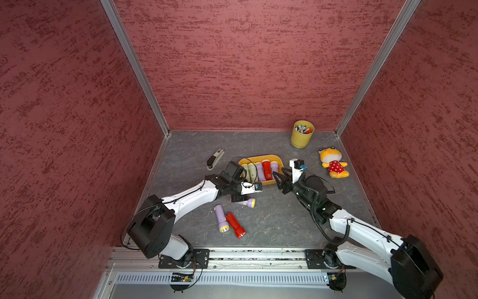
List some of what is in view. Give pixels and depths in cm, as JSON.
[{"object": "pens in cup", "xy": [303, 129], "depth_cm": 109.9}, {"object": "yellow pen cup", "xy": [302, 134], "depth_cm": 103.4}]
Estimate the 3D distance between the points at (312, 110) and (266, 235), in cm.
77.9
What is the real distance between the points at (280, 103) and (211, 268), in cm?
91.0
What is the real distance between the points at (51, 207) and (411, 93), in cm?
131.9
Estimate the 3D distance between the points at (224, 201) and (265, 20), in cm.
84.4
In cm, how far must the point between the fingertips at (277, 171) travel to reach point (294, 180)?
9.7
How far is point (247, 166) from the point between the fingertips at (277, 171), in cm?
23.7
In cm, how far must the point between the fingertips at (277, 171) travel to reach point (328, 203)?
24.2
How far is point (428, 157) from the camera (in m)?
0.67
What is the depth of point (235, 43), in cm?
82.4
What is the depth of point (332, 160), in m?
1.01
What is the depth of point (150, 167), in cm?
109.6
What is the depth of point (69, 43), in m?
0.57
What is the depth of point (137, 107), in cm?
94.4
